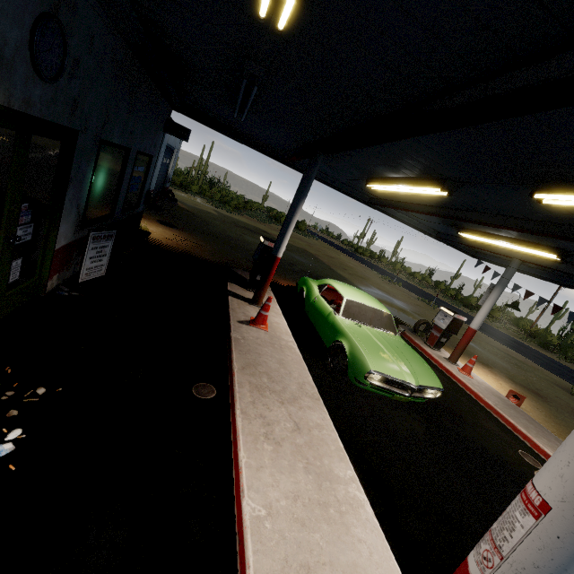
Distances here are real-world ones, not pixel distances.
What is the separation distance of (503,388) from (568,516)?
11379 millimetres

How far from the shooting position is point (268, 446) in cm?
333

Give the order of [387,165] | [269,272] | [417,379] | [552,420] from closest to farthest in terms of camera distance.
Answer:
[417,379], [387,165], [269,272], [552,420]

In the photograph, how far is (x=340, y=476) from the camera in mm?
3344

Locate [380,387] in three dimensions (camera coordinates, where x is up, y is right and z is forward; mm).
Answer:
(-1803, 1675, 5129)

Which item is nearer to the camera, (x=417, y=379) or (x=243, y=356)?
(x=243, y=356)

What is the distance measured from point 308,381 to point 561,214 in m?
4.82

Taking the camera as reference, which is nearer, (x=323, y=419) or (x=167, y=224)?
(x=323, y=419)

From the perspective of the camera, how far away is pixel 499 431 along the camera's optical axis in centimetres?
676

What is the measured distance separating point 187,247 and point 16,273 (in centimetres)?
689

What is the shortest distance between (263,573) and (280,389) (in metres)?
2.32

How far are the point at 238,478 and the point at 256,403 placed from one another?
3.54 feet

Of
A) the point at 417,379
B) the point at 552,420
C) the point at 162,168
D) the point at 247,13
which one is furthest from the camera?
the point at 162,168

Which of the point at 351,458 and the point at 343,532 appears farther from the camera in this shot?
the point at 351,458

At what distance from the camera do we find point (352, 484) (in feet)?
10.9

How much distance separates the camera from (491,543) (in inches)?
50.9

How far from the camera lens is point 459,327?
403 inches

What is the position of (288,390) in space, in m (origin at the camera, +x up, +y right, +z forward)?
(-1.62, 0.02, 4.49)

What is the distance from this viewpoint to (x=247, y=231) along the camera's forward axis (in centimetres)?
2269

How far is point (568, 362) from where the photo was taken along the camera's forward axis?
2406cm

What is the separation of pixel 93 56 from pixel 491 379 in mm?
13567

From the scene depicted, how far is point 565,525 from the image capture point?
1.10 meters

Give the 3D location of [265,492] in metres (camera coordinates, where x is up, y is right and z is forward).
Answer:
(-2.00, -0.20, 2.79)
